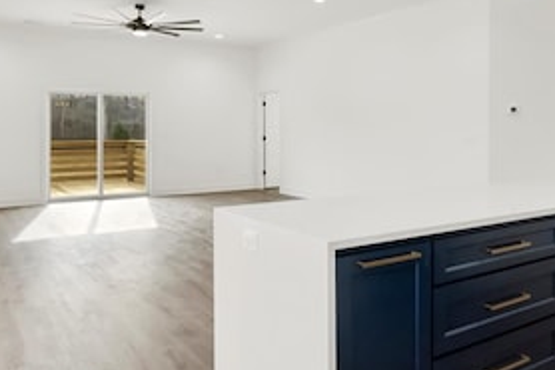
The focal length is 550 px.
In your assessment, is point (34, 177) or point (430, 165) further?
point (34, 177)

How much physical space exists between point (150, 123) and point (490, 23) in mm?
6275

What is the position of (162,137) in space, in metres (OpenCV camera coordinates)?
(-2.00, -0.90, 10.20)

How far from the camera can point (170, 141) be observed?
1027cm

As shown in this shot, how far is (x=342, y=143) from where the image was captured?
28.4 ft

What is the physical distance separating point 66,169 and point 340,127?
4706 mm

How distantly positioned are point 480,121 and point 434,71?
1.03 meters

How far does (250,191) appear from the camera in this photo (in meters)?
10.8

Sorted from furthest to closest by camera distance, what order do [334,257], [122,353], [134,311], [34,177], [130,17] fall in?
[34,177] → [130,17] → [134,311] → [122,353] → [334,257]

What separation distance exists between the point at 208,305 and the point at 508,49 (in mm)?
4357

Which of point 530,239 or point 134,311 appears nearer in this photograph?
point 530,239

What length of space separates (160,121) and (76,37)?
6.31ft

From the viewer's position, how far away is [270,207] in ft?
8.14

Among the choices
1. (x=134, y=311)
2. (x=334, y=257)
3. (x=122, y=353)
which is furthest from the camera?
(x=134, y=311)

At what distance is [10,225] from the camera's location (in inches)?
300

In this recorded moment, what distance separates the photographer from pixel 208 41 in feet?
33.4

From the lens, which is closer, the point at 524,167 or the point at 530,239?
the point at 530,239

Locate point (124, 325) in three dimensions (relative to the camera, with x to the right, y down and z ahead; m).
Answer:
(-0.95, 0.88, 3.73)

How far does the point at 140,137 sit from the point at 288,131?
264 cm

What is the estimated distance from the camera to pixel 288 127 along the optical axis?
10.0 metres

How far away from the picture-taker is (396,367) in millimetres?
1993

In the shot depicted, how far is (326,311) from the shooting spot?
70.6 inches

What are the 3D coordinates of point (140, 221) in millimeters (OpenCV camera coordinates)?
(-1776, 453, 7712)
